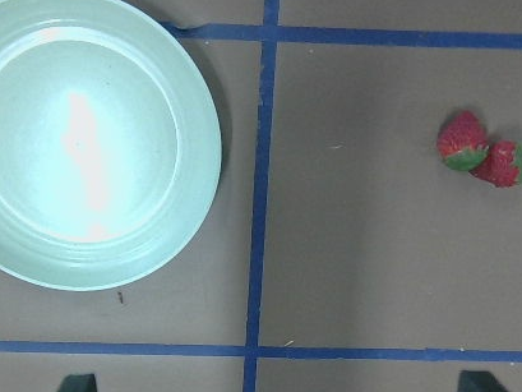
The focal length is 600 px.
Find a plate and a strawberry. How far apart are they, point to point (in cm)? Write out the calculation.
Plate: at (68, 129), depth: about 40.1 cm
Strawberry: at (462, 146), depth: about 38.8 cm
Offset in the image plane: about 26.0 cm
Depth offset = 40.1 - 38.8 = 1.3 cm
Total distance = sqrt(offset in the image plane^2 + depth offset^2) = sqrt(26.0^2 + 1.3^2) = 26.0 cm
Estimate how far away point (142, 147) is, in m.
0.405
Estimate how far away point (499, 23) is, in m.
0.390
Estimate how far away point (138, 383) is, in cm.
47.9
